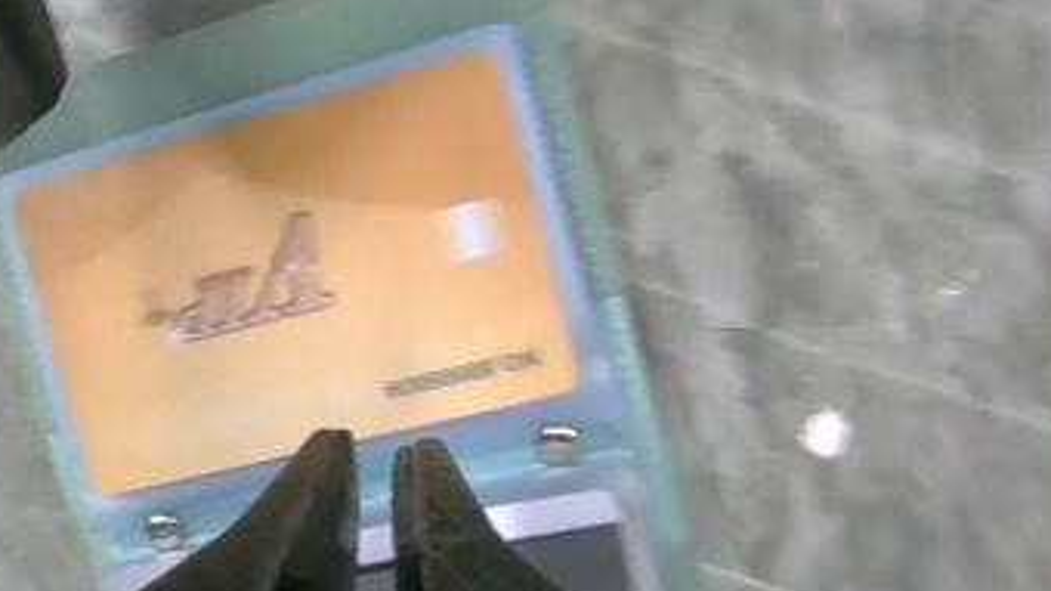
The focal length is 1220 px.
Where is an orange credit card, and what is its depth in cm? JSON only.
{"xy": [279, 273], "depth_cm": 20.3}
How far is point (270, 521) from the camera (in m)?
0.115
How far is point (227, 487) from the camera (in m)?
0.211
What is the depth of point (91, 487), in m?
0.217
